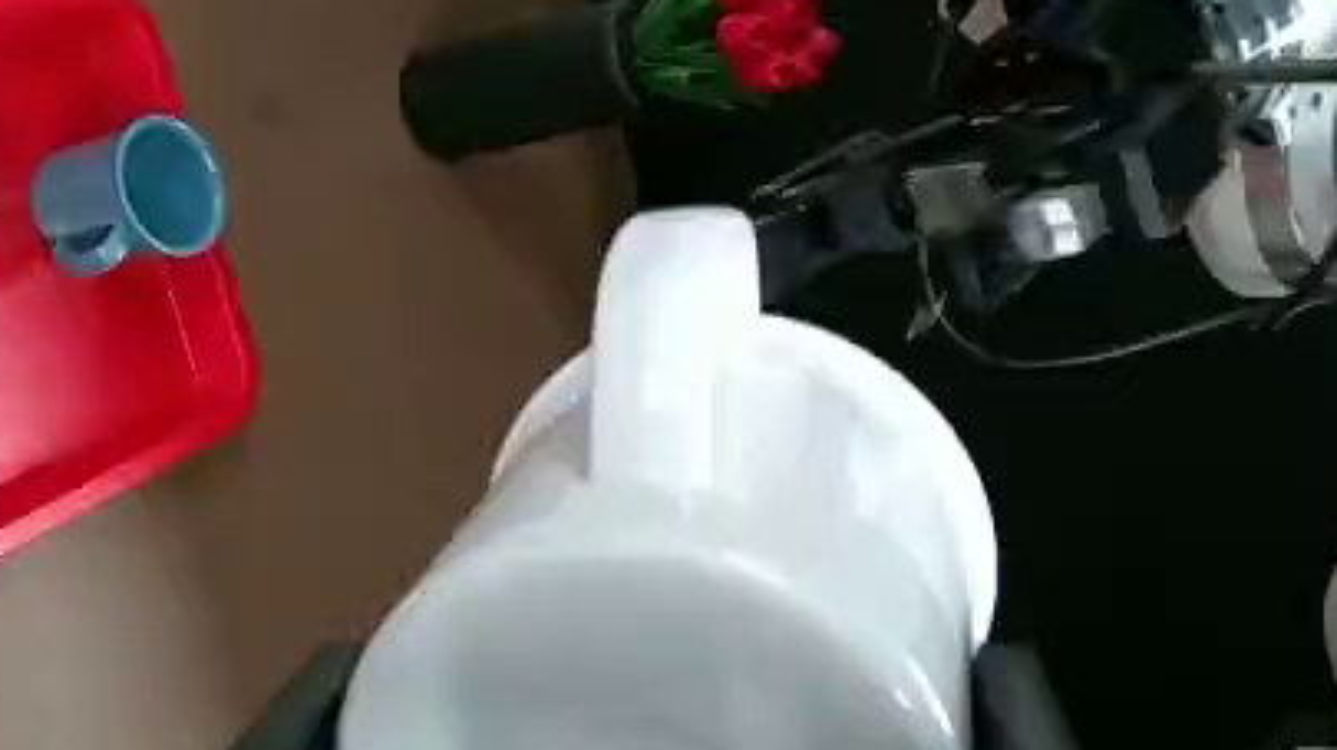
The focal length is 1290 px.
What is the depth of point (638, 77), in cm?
97.0
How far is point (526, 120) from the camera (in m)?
1.009
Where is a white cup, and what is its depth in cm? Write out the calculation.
Location: (658, 721)
Opposite edges: (402, 606), (967, 661)
Apparent size = sqrt((967 - 402)^2 + (661 - 606)^2) = 568 px
Physical size: about 5.6 cm
Distance = focal length * physical size / apparent size = 1290 * 5.6 / 568 = 12.7 cm
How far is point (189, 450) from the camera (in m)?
0.709
